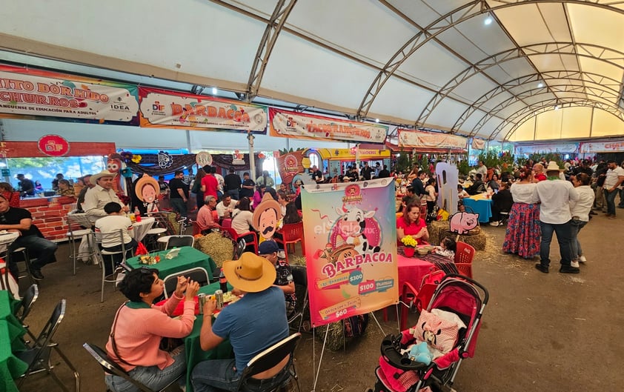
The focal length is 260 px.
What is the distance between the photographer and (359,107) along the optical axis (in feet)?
35.2

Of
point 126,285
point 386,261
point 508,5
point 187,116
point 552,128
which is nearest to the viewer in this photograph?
point 126,285

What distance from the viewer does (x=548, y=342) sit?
2740 mm

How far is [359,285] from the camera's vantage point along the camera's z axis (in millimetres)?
2318

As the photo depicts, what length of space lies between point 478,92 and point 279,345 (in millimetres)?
18425

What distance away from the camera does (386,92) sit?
36.1 ft

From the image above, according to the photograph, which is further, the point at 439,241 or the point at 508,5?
the point at 508,5

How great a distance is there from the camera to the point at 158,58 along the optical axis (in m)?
5.62

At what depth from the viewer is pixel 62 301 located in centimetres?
198

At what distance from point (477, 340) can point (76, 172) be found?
953 centimetres

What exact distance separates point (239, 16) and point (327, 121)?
13.9ft

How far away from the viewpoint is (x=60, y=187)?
22.0 feet

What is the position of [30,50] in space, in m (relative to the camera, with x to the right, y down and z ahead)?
(-4.58, -2.37, 4.24)

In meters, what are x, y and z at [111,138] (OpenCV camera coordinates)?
(-6.85, -1.97, 8.89)

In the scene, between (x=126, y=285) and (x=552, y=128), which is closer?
(x=126, y=285)

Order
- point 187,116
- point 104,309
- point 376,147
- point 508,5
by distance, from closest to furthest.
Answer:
point 104,309, point 187,116, point 508,5, point 376,147

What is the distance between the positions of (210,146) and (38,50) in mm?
6655

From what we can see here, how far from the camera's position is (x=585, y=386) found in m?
2.20

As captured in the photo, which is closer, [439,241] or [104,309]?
[104,309]

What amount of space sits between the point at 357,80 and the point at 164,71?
6.42 metres

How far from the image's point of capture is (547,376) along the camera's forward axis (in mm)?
2322

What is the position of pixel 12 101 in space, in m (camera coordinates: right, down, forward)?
(-4.79, -1.51, 4.17)

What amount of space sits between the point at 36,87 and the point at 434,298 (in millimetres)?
6561
